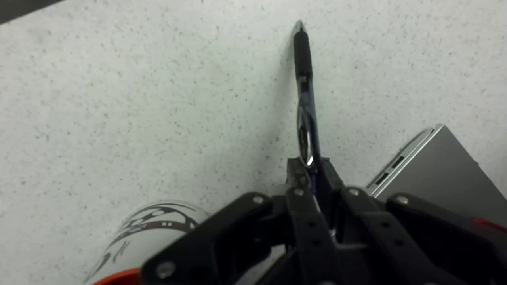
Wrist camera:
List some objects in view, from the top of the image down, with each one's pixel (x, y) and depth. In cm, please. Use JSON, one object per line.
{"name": "silver laptop", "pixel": [434, 167], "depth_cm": 24.0}
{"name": "white mug", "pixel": [147, 231], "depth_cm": 16.7}

